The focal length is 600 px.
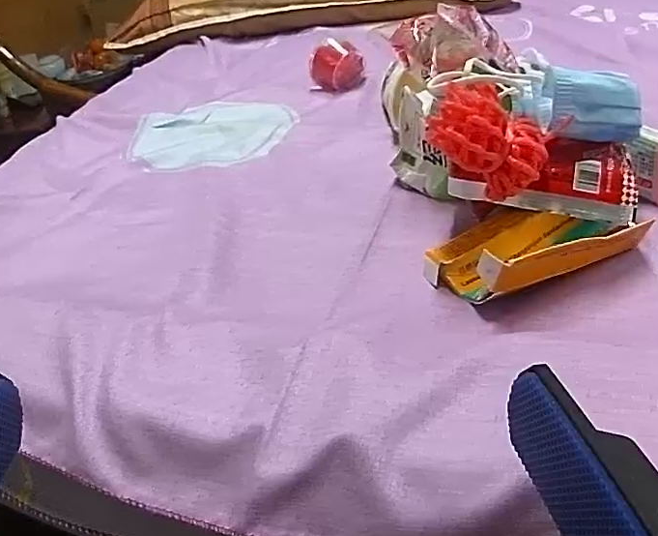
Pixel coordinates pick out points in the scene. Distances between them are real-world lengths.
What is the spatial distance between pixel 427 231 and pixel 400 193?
0.155 feet

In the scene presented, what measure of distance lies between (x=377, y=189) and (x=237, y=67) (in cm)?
35.3

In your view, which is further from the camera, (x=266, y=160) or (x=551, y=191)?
(x=266, y=160)

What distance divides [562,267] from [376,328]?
95 mm

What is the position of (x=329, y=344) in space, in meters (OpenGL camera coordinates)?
(0.000, -0.033, -0.253)

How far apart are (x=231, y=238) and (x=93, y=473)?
0.168m

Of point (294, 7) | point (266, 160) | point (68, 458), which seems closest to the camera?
point (68, 458)

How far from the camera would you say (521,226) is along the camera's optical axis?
0.971ft

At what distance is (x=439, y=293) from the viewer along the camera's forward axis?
0.962 ft

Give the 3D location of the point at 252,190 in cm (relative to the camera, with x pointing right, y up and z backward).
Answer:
(-5.2, 5.3, -40.3)

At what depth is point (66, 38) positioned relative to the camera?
2309mm

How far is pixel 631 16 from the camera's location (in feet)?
2.215

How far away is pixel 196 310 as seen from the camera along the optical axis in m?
0.293

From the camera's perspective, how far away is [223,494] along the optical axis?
8.37 inches

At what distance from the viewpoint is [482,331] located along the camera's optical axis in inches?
10.46

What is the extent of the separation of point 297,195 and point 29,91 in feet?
6.649

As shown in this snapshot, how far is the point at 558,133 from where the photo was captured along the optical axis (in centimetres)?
28.8

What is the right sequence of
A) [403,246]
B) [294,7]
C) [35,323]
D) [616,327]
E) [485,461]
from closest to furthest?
[485,461] → [616,327] → [35,323] → [403,246] → [294,7]

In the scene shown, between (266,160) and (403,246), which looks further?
(266,160)

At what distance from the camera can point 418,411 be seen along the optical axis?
218 millimetres

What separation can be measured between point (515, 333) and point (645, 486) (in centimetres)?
18.1

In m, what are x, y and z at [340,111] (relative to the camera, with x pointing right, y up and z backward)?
(0.011, 0.134, -0.503)

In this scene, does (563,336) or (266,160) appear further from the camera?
(266,160)
